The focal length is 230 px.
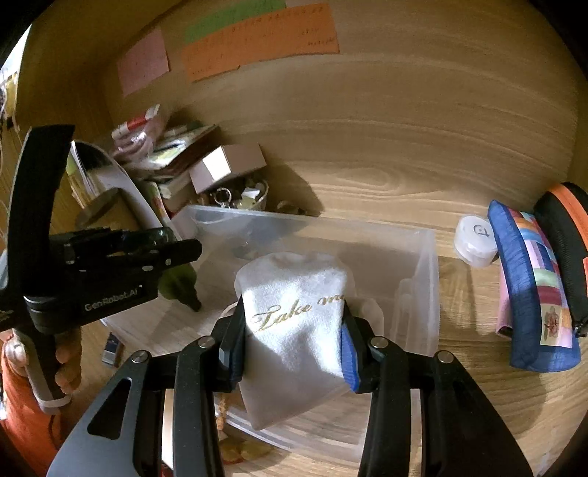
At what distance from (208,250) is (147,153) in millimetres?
152

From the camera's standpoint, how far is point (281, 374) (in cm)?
8.3

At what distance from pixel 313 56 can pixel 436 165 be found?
0.178m

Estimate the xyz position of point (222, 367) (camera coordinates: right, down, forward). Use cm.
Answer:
(-2.3, 4.2, 6.7)

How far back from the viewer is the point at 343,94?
195 mm

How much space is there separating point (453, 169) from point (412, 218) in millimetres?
85

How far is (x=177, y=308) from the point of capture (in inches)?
9.00

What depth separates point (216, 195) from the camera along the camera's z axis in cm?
26.2

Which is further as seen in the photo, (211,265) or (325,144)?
(211,265)

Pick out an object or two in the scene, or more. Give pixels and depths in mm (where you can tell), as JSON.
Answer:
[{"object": "white cloth pouch", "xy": [294, 323], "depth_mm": 92}, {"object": "bottle", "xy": [180, 282]}, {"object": "bin", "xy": [415, 264], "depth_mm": 172}]

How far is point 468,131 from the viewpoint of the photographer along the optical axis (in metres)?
0.160

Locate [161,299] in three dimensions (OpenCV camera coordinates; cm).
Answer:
(-15.6, 6.8, 23.9)

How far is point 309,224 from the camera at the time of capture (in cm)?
18.7

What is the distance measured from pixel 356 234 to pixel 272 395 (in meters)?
0.135

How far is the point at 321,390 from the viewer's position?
8.5 cm

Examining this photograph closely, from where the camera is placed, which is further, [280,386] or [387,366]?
[280,386]

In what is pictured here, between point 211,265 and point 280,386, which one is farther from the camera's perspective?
point 211,265

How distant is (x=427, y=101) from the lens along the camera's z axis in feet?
0.535
